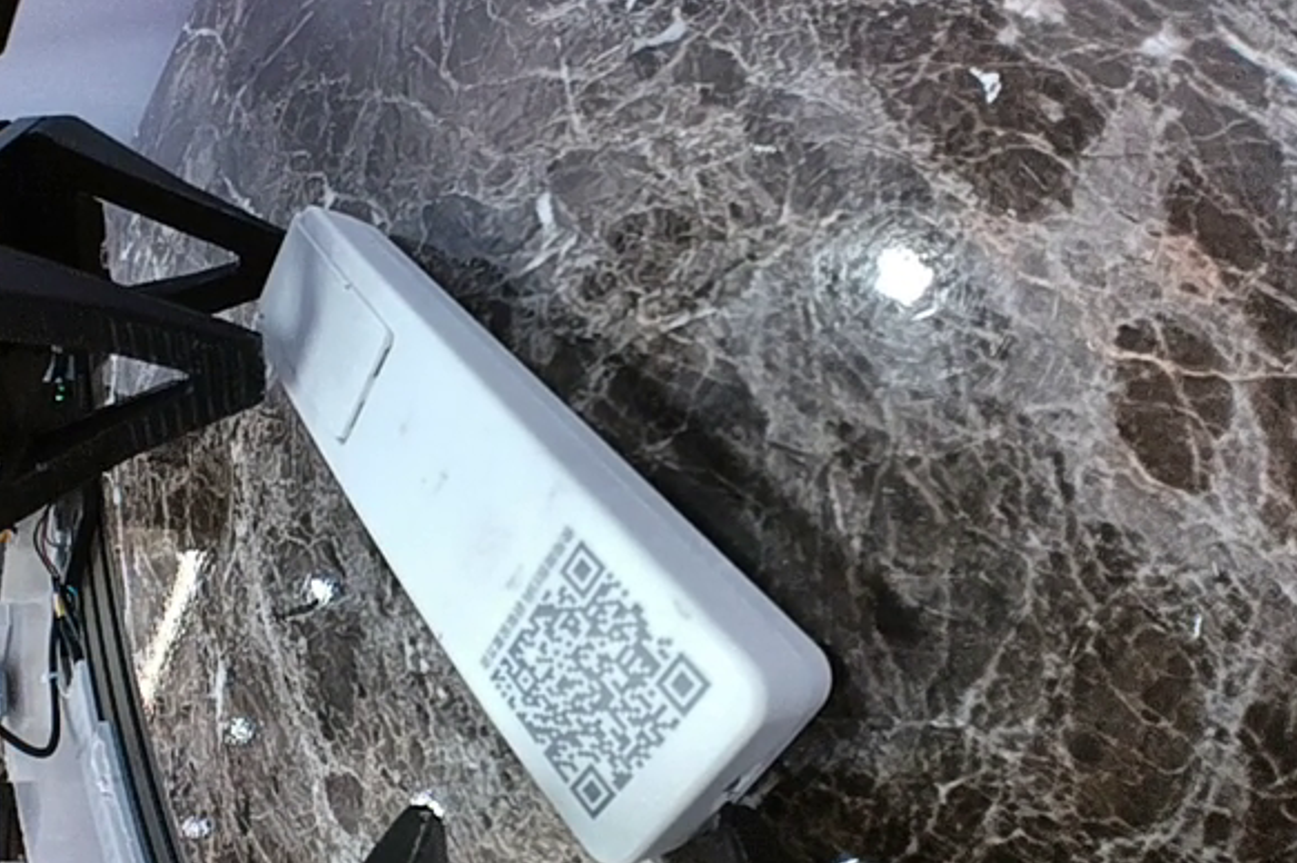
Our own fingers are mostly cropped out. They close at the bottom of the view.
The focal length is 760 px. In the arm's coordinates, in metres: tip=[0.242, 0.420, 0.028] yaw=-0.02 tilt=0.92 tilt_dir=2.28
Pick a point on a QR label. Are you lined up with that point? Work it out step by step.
QR label: at (595, 686)
Spot straight below the gripper: (580, 842)
Gap right in the picture ≈ 0.008 m
Gap up in the picture ≈ 0.022 m
Picture right, in the arm's axes = (cos(yaw), sin(yaw)) = (cos(-0.02), sin(-0.02)) = (1.000, -0.020)
Picture up, in the arm's axes = (-sin(yaw), cos(yaw)) = (0.020, 1.000)
Move = gap right * picture right + gap up * picture up = 0.008 * (1.000, -0.020) + 0.022 * (0.020, 1.000) = (0.008, 0.022) m
New position = tip + move = (0.242, 0.420) + (0.008, 0.022) = (0.250, 0.442) m
Distance to move = sqrt(0.008^2 + 0.022^2) = 0.023 m
Lined up (within 0.02 m)? 0.023 >= 0.02, so no
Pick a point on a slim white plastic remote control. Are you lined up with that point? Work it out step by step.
Slim white plastic remote control: at (646, 681)
Spot straight below the gripper: (580, 842)
Gap right in the picture ≈ 0.015 m
Gap up in the picture ≈ 0.023 m
Picture right, in the arm's axes = (cos(yaw), sin(yaw)) = (cos(-0.02), sin(-0.02)) = (1.000, -0.020)
Picture up, in the arm's axes = (-sin(yaw), cos(yaw)) = (0.020, 1.000)
Move = gap right * picture right + gap up * picture up = 0.015 * (1.000, -0.020) + 0.023 * (0.020, 1.000) = (0.015, 0.023) m
New position = tip + move = (0.242, 0.420) + (0.015, 0.023) = (0.257, 0.443) m
Distance to move = sqrt(0.015^2 + 0.023^2) = 0.027 m
Lined up (within 0.02 m)? 0.027 >= 0.02, so no
